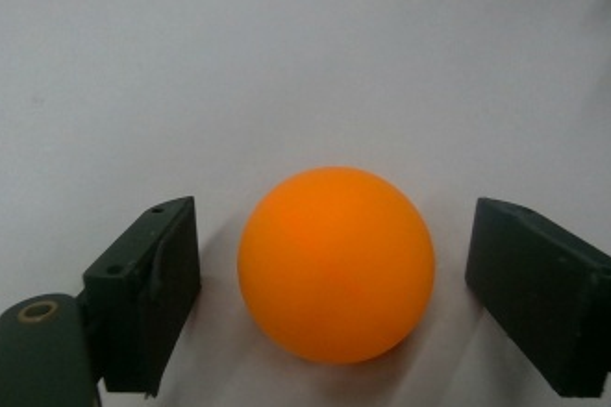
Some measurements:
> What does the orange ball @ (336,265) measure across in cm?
3.8 centimeters
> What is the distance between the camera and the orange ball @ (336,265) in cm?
6.9 centimeters
